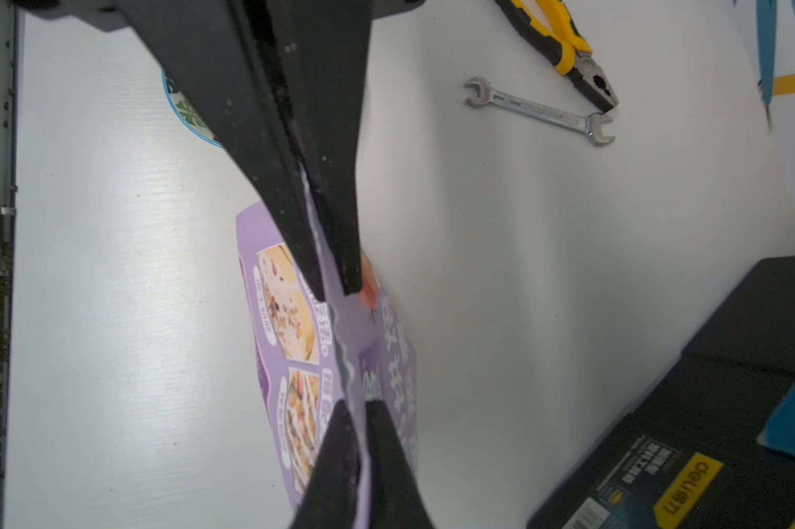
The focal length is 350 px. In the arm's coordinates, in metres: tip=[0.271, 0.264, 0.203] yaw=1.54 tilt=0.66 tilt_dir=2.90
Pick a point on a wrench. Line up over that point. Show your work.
Wrench: pixel (586, 125)
Going straight down, the gripper lands at: (321, 330)
Offset right in the picture ≈ 0.246 m
Offset up in the picture ≈ 0.176 m
Picture right, in the arm's axes = (cos(yaw), sin(yaw)) = (cos(1.54), sin(1.54)) = (0.031, 1.000)
Picture up, in the arm's axes = (-sin(yaw), cos(yaw)) = (-1.000, 0.031)
Move = offset right × picture right + offset up × picture up = 0.246 × (0.031, 1.000) + 0.176 × (-1.000, 0.031) = (-0.168, 0.251) m
New position = tip + move = (0.271, 0.264) + (-0.168, 0.251) = (0.103, 0.515) m
Length of the move = √((-0.168)² + 0.251²) = 0.302 m
Lined up before the move (within 0.02 m)? 0.302 ≥ 0.02, so no
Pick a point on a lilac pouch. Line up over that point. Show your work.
Lilac pouch: pixel (313, 341)
Going straight down, the gripper lands at: (321, 330)
Offset right in the picture ≈ -0.012 m
Offset up in the picture ≈ 0.015 m, after correcting for the viewing angle (in raw pixels, the point is below the landing spot)
Picture right, in the arm's axes = (cos(yaw), sin(yaw)) = (cos(1.54), sin(1.54)) = (0.031, 1.000)
Picture up, in the arm's axes = (-sin(yaw), cos(yaw)) = (-1.000, 0.031)
Move = offset right × picture right + offset up × picture up = -0.012 × (0.031, 1.000) + 0.015 × (-1.000, 0.031) = (-0.015, -0.012) m
New position = tip + move = (0.271, 0.264) + (-0.015, -0.012) = (0.256, 0.252) m
Length of the move = √((-0.015)² + (-0.012)²) = 0.019 m
Lined up before the move (within 0.02 m)? 0.019 < 0.02, so yes
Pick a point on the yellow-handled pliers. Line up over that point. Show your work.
Yellow-handled pliers: pixel (562, 45)
Going straight down, the gripper lands at: (321, 330)
Offset right in the picture ≈ 0.217 m
Offset up in the picture ≈ 0.243 m
Picture right, in the arm's axes = (cos(yaw), sin(yaw)) = (cos(1.54), sin(1.54)) = (0.031, 1.000)
Picture up, in the arm's axes = (-sin(yaw), cos(yaw)) = (-1.000, 0.031)
Move = offset right × picture right + offset up × picture up = 0.217 × (0.031, 1.000) + 0.243 × (-1.000, 0.031) = (-0.236, 0.225) m
New position = tip + move = (0.271, 0.264) + (-0.236, 0.225) = (0.035, 0.489) m
Length of the move = √((-0.236)² + 0.225²) = 0.326 m
Lined up before the move (within 0.02 m)? 0.326 ≥ 0.02, so no
